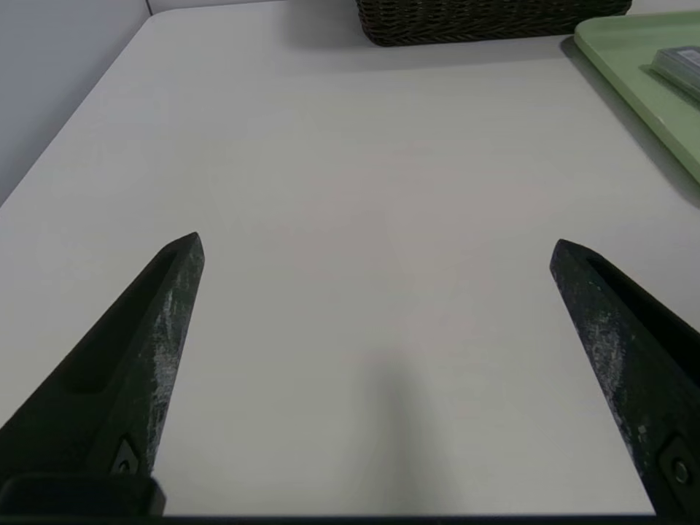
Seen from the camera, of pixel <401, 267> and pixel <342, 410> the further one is pixel <401, 267>.
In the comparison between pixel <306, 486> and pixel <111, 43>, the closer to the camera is pixel <306, 486>.
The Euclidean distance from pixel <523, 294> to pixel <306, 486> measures 127 mm.
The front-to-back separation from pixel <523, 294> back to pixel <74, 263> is 34 mm.
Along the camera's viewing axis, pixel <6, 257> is 261 mm out.
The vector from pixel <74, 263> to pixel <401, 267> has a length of 178 mm.
